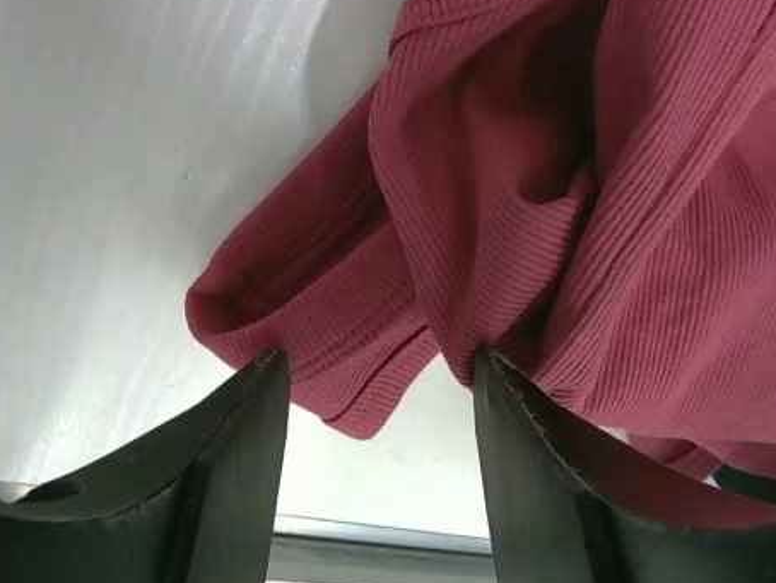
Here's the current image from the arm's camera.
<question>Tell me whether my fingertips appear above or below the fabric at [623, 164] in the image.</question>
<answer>below</answer>
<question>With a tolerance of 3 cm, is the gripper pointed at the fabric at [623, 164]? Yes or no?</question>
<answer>no</answer>
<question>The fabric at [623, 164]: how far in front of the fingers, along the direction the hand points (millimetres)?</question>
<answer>18</answer>
